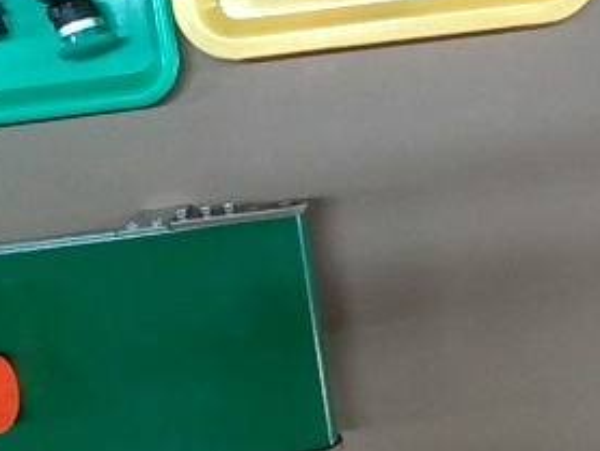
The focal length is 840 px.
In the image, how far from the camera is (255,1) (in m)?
0.54

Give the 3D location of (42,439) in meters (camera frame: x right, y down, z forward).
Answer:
(-0.160, 0.133, 0.544)

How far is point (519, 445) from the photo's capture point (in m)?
0.59

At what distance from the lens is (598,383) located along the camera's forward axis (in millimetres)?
571

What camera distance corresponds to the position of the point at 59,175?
57.7 centimetres

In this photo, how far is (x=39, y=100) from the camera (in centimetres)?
54.9

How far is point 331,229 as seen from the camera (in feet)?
1.86

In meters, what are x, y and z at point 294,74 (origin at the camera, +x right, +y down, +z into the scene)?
(-0.003, -0.099, 0.544)

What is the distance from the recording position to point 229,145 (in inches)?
22.04

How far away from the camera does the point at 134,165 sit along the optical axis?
56.9 centimetres

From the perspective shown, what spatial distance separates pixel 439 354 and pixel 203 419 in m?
0.17

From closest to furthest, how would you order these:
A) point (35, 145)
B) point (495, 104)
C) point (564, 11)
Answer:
1. point (564, 11)
2. point (495, 104)
3. point (35, 145)

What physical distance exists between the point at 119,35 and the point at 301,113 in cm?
12.8

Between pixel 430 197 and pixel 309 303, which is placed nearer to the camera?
pixel 309 303

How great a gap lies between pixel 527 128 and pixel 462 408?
0.661 ft

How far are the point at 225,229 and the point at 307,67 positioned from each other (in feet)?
0.40

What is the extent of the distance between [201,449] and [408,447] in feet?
0.50

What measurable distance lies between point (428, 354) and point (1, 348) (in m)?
0.28

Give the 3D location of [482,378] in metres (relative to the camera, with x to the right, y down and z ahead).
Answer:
(0.127, 0.106, 0.579)

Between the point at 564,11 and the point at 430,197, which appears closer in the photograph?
the point at 564,11

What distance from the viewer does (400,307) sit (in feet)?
1.88

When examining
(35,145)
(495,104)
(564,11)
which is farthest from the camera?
(35,145)

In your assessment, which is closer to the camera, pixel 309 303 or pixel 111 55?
pixel 309 303
